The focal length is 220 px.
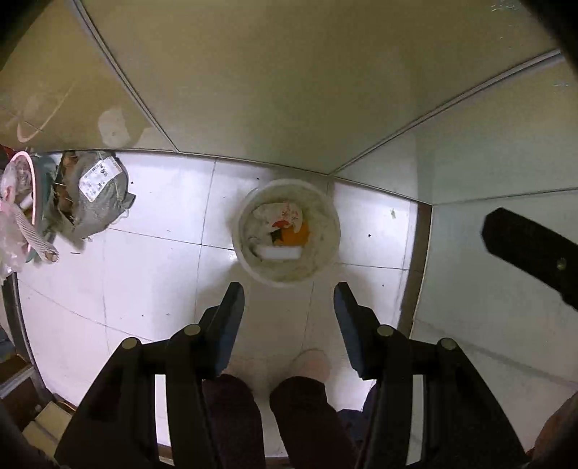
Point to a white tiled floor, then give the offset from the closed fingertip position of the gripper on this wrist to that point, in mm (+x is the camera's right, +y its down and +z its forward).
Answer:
[152,253], offset (-342, 15, 347)

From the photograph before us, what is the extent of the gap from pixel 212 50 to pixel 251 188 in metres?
0.390

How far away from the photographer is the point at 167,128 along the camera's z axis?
0.318 meters

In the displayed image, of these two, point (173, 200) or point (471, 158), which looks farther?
point (173, 200)

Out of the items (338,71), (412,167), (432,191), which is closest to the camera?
(338,71)

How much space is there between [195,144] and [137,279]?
1.204ft

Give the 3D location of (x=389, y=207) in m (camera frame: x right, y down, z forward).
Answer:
(0.291, -0.073, 0.599)

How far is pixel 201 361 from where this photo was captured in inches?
2.56

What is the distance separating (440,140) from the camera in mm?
234

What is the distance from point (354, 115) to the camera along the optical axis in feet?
0.779

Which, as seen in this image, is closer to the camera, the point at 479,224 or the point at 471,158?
the point at 471,158

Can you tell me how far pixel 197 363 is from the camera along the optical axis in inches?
2.50

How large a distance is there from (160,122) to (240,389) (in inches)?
23.29

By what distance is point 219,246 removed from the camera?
0.512 m

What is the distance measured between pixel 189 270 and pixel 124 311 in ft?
0.812

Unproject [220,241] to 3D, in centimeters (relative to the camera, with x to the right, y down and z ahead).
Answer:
(-16.4, 2.0, 51.3)

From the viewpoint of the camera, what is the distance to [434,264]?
516 millimetres

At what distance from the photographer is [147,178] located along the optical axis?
473mm
